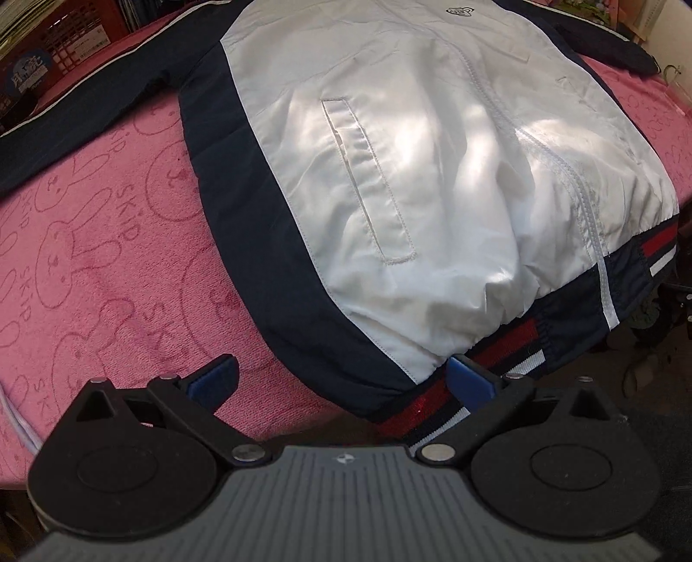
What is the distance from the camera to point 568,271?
161mm

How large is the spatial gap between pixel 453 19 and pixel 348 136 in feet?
0.89

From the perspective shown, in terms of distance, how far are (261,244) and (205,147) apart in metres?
0.09

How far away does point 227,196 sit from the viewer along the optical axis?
0.548ft

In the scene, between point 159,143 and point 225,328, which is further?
point 159,143

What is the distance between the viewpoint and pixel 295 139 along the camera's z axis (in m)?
0.18

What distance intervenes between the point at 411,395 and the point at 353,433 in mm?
36

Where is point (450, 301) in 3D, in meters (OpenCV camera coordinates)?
(0.048, 0.009, 0.142)

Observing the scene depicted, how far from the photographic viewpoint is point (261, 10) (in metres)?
0.26

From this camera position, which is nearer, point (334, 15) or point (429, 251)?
point (429, 251)

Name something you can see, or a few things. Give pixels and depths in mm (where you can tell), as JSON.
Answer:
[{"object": "red basket", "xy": [65, 47]}, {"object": "pink rabbit-print cloth", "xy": [100, 259], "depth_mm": 170}]

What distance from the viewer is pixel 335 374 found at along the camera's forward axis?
140 mm

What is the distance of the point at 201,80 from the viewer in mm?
209

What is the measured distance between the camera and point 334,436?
147 mm

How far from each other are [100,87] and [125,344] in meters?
0.32

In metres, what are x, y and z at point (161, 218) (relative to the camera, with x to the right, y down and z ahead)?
(-0.116, -0.041, 0.179)

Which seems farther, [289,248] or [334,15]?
[334,15]

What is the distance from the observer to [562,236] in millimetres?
160
